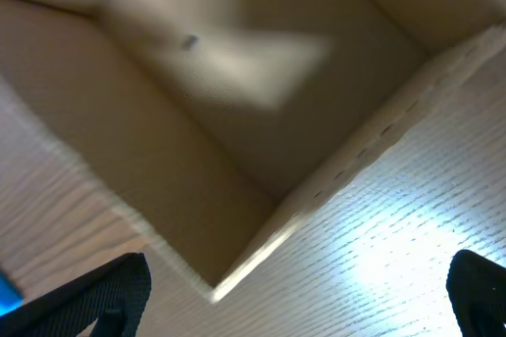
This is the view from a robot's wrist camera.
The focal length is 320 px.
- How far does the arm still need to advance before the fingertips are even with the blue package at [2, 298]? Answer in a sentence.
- The approach-axis offset between the TCP and the blue package at [2, 298] is 0.14 meters.
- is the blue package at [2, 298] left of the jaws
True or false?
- true
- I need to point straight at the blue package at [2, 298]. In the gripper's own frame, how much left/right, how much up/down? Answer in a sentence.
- To line the gripper up with the blue package at [2, 298] in its own frame, it should move 0.27 meters to the left and 0.16 meters down.
